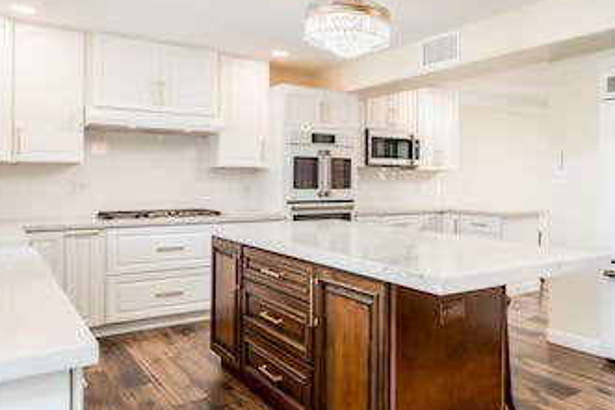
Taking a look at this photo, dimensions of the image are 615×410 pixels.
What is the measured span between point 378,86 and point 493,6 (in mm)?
1635

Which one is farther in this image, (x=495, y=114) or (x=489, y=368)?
(x=495, y=114)

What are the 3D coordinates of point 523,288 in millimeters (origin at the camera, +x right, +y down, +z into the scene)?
(2419, 934, 5907)

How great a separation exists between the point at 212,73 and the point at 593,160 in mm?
3298

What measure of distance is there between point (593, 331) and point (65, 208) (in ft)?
14.1

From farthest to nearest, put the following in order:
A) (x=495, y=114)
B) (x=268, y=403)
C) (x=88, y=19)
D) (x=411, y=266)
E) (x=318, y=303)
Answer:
(x=495, y=114)
(x=88, y=19)
(x=268, y=403)
(x=318, y=303)
(x=411, y=266)

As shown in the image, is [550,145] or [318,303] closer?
[318,303]

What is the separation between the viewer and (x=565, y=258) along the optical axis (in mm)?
1970

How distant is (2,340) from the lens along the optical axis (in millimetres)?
1137

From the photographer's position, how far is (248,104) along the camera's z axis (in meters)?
5.46

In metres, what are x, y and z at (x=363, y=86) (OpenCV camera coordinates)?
(0.55, -1.10, 5.30)

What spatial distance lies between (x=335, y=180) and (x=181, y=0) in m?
2.17

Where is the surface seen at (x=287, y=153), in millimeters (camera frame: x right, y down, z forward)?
(-151, -467, 5325)

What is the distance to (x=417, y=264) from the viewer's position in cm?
192

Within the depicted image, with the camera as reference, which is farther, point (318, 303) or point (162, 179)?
point (162, 179)

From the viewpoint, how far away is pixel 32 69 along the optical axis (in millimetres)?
4650

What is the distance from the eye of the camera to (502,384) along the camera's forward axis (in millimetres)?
2236

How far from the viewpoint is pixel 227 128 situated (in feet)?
17.5

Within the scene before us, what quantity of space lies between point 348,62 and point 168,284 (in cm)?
263

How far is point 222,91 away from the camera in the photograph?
5.33m

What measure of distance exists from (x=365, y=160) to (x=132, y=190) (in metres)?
2.28

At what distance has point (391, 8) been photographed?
384 cm

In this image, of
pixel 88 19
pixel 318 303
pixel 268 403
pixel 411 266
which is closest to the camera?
pixel 411 266
